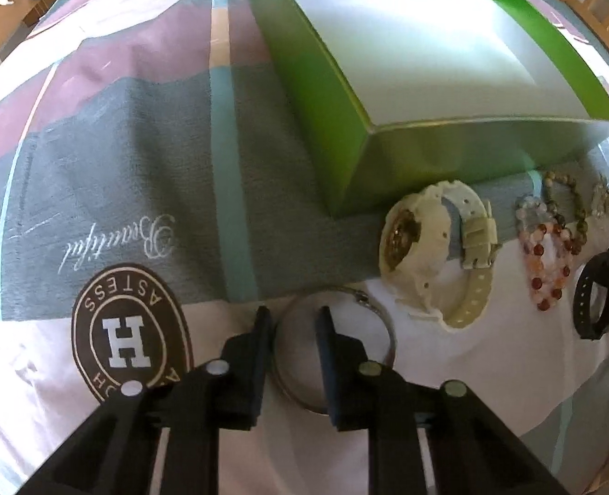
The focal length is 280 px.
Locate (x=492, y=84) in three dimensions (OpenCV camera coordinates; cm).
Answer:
(16.3, -13.8, 17.2)

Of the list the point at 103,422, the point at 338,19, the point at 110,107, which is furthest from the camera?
the point at 338,19

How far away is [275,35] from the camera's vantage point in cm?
13.2

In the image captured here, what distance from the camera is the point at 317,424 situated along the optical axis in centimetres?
11.3

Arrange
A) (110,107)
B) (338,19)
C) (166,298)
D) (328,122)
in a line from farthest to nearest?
(338,19), (110,107), (166,298), (328,122)

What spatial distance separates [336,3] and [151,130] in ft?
0.636

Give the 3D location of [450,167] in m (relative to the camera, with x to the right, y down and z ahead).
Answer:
(0.063, -0.034, 0.106)

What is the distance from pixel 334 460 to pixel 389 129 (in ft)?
0.461

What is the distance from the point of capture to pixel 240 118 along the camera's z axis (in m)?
0.149

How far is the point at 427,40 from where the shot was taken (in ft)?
0.587

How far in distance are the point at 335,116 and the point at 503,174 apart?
129 millimetres

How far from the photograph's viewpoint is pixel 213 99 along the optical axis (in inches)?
5.97

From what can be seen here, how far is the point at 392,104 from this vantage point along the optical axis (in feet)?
0.510

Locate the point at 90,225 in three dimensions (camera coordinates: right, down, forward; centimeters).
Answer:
(-12.2, -1.2, 12.8)

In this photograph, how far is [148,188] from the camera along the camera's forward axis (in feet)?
0.437

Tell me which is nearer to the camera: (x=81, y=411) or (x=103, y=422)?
(x=103, y=422)

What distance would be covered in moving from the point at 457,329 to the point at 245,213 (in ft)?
0.373

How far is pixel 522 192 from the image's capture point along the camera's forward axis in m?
0.149

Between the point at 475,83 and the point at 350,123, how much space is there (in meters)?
0.183

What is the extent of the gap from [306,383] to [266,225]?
76 mm

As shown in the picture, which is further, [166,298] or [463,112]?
[463,112]

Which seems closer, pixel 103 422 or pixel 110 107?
pixel 103 422

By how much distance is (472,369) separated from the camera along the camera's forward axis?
0.122 m
